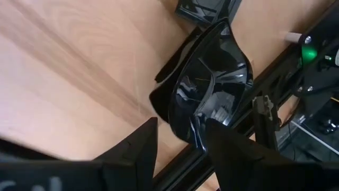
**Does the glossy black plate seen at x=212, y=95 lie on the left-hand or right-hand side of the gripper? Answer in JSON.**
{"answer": "right"}

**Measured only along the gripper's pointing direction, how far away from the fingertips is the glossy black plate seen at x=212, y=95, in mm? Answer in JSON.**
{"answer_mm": 48}

